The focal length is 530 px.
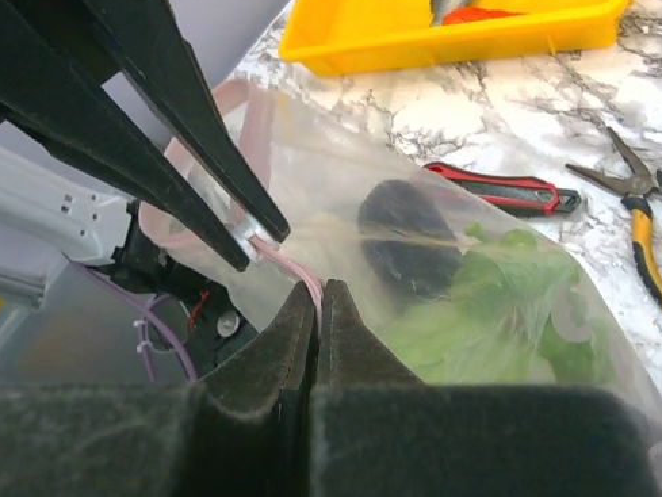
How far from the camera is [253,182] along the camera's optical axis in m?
0.150

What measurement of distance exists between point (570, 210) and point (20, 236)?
75.2 cm

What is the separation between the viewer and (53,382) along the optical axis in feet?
2.447

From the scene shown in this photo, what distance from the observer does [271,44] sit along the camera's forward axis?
0.735 meters

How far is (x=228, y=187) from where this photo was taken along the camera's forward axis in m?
0.147

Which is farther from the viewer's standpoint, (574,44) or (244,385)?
(574,44)

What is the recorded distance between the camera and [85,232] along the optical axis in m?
0.487

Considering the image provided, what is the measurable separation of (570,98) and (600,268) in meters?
0.161

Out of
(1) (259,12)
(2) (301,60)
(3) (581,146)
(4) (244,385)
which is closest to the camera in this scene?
(4) (244,385)

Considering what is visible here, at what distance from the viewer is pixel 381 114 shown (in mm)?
579

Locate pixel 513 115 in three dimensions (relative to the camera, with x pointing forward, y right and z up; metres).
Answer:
(0.488, 0.172, 0.125)

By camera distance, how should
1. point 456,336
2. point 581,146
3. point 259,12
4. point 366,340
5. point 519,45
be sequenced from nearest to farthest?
point 366,340 < point 456,336 < point 581,146 < point 519,45 < point 259,12

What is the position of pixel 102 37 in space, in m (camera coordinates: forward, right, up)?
(0.120, -0.052, 0.048)

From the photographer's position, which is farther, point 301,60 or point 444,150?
point 301,60

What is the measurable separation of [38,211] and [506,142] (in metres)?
0.415

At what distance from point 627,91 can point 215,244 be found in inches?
16.63

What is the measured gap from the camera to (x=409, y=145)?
543 millimetres

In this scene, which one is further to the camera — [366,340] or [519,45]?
[519,45]

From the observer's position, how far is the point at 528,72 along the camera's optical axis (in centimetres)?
49.4

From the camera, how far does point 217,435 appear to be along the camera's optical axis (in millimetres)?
44

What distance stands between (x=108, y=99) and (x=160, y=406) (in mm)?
109

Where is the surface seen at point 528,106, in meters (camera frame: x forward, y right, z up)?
(0.482, 0.184, 0.132)

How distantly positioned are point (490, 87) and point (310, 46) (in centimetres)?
24.4
